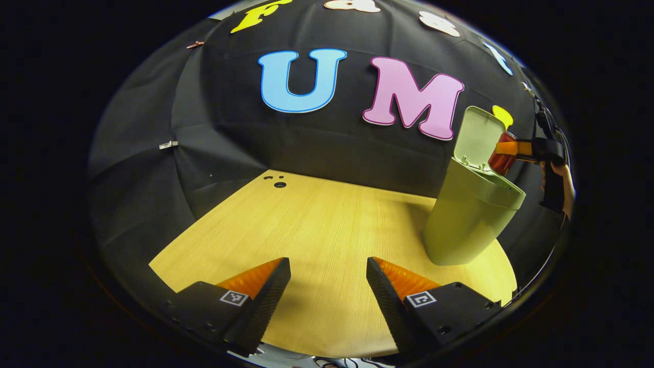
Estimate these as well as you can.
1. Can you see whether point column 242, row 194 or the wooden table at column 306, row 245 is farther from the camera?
Of point column 242, row 194 and the wooden table at column 306, row 245, the more remote from the camera is point column 242, row 194.
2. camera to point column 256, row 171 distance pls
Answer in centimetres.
In camera coordinates, point column 256, row 171 has a depth of 74.1 centimetres.
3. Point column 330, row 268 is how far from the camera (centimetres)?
Point column 330, row 268 is at a depth of 33.8 centimetres.
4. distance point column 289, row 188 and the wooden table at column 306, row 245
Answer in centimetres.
Point column 289, row 188 and the wooden table at column 306, row 245 sit about 32.5 centimetres from each other.
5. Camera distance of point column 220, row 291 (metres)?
The distance from the camera to point column 220, row 291 is 0.067 metres.
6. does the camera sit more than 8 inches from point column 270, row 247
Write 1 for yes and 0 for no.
1
